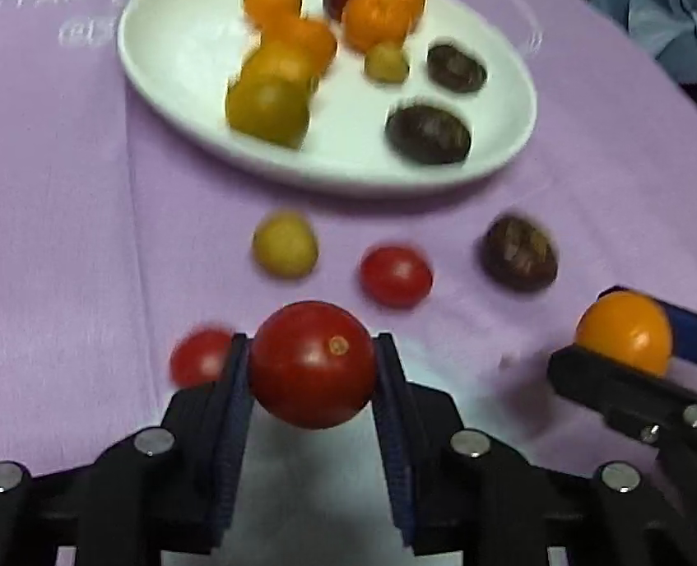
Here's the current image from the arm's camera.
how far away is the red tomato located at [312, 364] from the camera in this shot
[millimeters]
About 101 millimeters.

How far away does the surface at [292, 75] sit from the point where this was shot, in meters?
About 0.234 meters.

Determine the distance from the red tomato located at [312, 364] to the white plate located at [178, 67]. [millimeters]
About 231 millimeters.

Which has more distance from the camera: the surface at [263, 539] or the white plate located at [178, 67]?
The white plate located at [178, 67].

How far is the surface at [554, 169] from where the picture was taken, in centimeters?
About 29.4 centimeters.

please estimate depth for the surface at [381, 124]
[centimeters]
About 27.6 centimeters.

